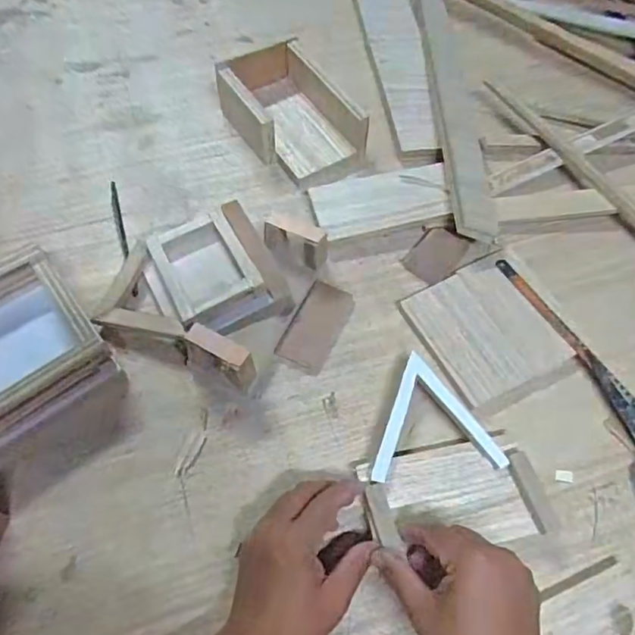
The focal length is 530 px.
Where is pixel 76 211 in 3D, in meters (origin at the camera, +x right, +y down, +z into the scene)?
(-0.252, -0.112, 0.554)

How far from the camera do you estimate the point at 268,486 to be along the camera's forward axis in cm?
44.2

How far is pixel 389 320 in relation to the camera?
51.2cm

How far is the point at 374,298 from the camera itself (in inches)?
20.82

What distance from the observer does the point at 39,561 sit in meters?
0.402

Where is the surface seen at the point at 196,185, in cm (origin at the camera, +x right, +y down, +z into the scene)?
(-13.6, -14.9, 59.6)

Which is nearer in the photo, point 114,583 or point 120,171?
point 114,583

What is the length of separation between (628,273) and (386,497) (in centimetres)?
35.0

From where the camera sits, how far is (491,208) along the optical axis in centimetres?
54.5

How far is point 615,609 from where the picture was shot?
15.40 inches

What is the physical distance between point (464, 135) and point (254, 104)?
0.757ft

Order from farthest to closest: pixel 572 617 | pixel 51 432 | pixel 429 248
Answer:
pixel 429 248, pixel 51 432, pixel 572 617

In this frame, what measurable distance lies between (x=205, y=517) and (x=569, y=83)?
0.699m

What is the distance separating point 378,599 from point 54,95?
0.657m

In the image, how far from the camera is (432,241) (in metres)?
0.554

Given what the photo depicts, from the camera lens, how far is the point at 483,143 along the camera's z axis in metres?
0.611

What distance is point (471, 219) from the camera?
527mm

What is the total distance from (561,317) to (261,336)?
0.289m

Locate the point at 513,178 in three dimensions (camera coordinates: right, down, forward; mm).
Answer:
(220, -156, 593)

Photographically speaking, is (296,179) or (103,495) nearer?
(103,495)

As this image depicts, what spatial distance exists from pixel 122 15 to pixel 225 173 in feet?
1.125

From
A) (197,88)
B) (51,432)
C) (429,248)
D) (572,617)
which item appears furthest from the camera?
(197,88)

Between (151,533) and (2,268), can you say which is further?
(2,268)
